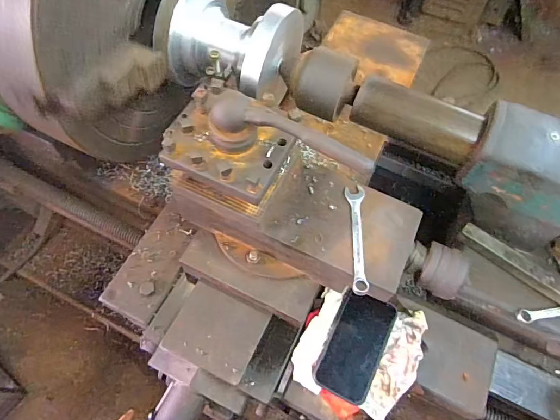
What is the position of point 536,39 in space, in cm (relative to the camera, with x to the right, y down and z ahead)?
(143.4, -94.9, 219.6)

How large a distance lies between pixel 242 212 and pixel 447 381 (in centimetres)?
40.9

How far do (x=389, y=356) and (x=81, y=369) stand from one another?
1.169 m

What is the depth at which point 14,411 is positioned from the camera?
1.264 metres

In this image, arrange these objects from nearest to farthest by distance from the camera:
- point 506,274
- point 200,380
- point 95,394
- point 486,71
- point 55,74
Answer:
1. point 55,74
2. point 200,380
3. point 506,274
4. point 95,394
5. point 486,71

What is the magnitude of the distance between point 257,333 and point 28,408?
113.8 centimetres

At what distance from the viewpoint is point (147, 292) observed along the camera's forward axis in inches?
24.80

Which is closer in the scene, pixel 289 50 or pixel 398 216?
pixel 398 216

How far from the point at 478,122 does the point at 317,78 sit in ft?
0.742

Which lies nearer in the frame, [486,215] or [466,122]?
[466,122]

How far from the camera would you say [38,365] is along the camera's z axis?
132.5 cm

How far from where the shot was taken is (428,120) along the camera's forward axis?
1.781 feet

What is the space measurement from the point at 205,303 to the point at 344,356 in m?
0.223

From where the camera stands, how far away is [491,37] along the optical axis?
7.346 ft

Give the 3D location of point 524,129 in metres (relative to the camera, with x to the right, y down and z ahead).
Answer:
(0.314, -0.104, 0.505)

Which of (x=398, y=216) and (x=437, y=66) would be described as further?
(x=437, y=66)

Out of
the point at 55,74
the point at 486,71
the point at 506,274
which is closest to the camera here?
the point at 55,74

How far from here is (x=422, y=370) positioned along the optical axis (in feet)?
2.010

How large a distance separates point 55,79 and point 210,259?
317mm

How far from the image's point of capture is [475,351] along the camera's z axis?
2.024ft

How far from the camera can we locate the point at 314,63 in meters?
0.559

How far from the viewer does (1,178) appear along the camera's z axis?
949mm

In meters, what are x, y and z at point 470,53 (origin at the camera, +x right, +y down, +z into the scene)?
(1.024, -0.840, 2.113)
